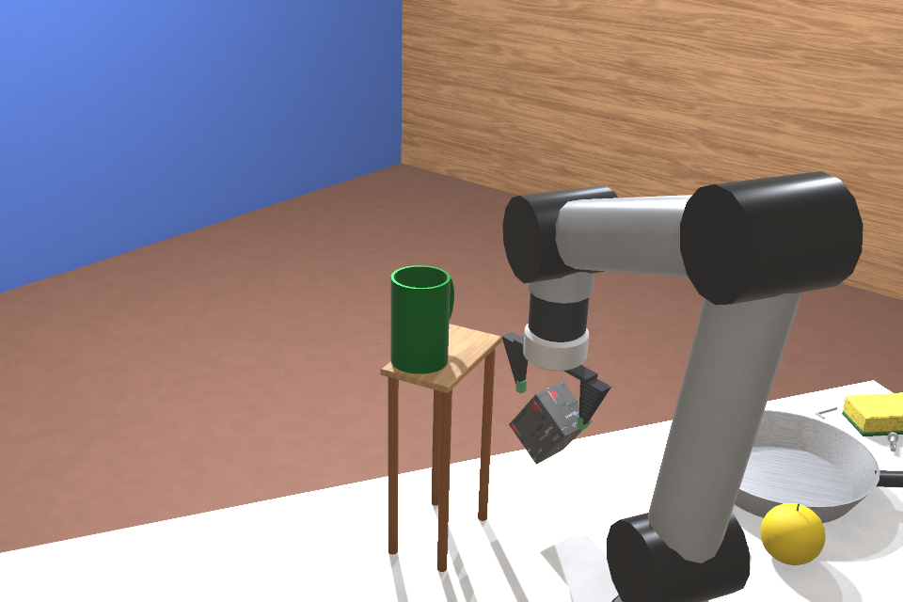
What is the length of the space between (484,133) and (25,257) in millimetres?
2225

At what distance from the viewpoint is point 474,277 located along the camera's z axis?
13.655 ft

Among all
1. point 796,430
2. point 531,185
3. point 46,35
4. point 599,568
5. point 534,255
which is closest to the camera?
point 534,255

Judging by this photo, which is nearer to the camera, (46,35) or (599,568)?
(599,568)

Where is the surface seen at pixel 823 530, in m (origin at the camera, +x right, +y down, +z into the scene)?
(0.449, 0.278, 1.257)

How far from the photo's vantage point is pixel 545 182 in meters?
4.974

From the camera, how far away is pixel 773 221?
2.709 feet

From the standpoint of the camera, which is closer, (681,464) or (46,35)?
(681,464)

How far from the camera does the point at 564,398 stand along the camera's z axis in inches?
51.46

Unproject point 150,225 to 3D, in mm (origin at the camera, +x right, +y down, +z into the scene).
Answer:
(-1259, -317, 4363)

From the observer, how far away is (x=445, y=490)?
1.201 metres

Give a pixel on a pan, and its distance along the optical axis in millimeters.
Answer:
(809,467), 1467 millimeters

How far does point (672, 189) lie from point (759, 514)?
333.2 centimetres

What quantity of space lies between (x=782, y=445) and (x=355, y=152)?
12.946 feet

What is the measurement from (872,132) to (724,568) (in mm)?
3298

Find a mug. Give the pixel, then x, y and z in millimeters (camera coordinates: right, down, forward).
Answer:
[420, 318], at (-33, 19, 1129)

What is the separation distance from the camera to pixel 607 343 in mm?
3653

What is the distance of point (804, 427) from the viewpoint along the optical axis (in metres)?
1.512

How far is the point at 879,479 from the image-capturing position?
1383mm
